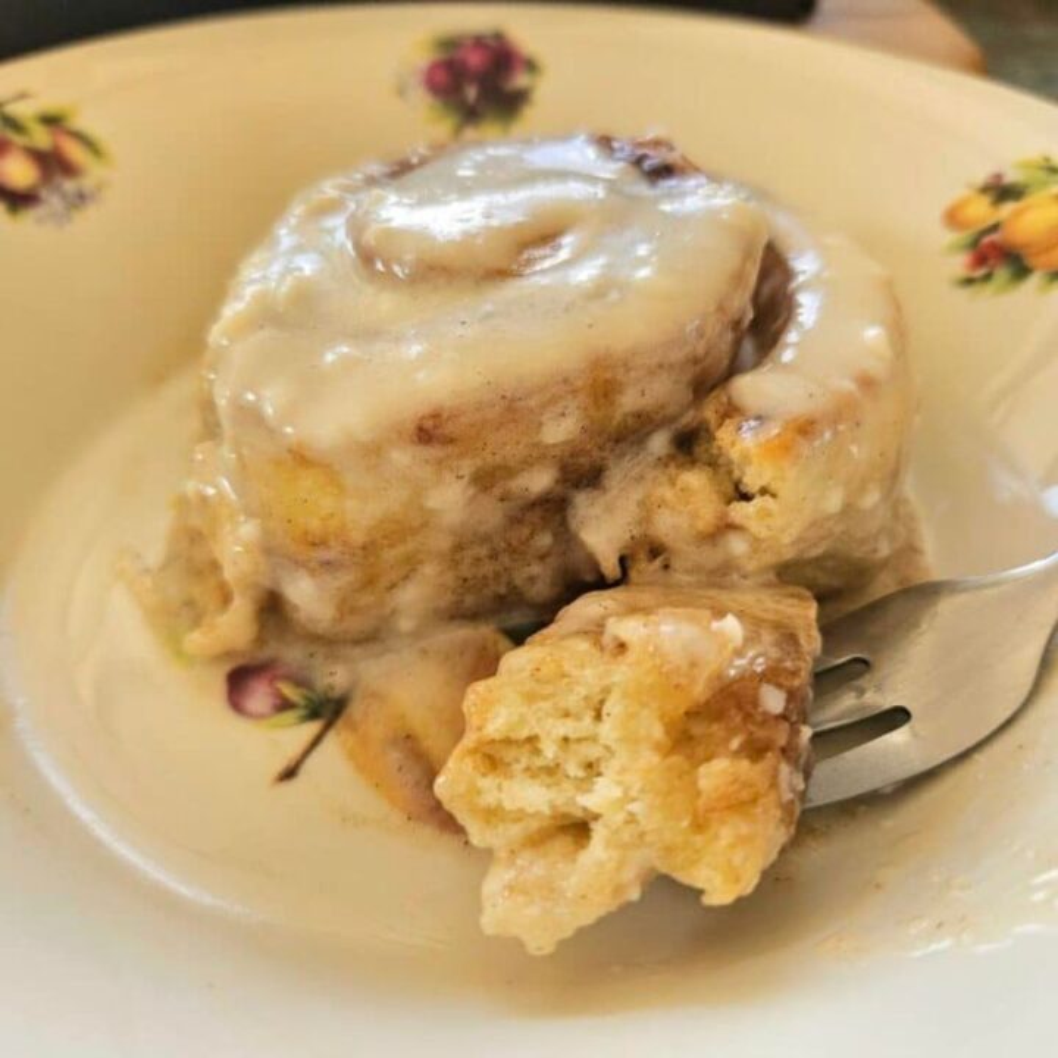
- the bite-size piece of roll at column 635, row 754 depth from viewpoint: 18 cm
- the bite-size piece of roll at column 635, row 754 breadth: 3 cm
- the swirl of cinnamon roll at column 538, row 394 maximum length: 8 cm
